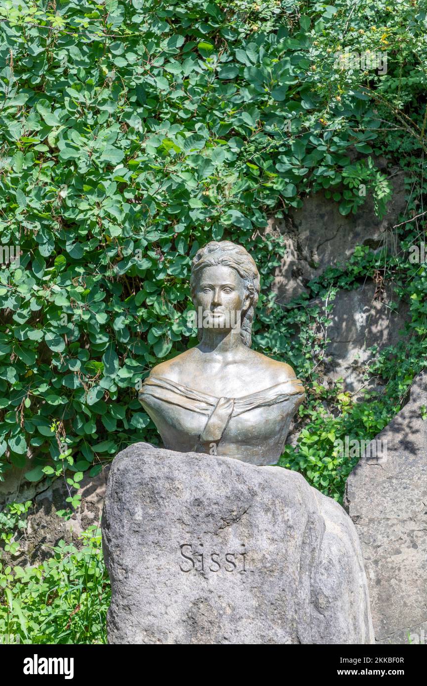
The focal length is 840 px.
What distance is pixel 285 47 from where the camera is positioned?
5860mm

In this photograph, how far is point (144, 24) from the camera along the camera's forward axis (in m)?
5.82

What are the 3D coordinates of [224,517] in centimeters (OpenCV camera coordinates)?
(5, 70, 336)

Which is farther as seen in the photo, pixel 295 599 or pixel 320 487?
pixel 320 487

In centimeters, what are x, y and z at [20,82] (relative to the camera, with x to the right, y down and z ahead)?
(-134, -181, 584)

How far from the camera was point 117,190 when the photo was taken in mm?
5629

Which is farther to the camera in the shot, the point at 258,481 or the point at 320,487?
the point at 320,487

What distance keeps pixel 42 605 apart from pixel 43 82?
138 inches

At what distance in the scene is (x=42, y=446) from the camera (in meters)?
5.80

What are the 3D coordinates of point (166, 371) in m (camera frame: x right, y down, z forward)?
(-0.23, 0.14, 4.09)

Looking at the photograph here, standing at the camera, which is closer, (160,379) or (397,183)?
(160,379)

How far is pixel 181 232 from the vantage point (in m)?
5.55

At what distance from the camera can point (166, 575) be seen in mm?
3351

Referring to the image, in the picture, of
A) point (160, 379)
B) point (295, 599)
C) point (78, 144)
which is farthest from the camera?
point (78, 144)

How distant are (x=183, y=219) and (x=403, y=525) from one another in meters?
2.39

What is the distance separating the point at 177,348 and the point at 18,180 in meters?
1.54

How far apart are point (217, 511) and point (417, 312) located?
2799mm

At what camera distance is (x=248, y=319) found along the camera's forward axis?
4312mm

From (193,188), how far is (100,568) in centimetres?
248

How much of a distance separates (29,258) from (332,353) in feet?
7.16

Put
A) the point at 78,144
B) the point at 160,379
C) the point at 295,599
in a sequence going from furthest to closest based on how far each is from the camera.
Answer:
the point at 78,144, the point at 160,379, the point at 295,599

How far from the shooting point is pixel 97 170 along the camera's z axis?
5415mm

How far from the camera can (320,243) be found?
605 centimetres
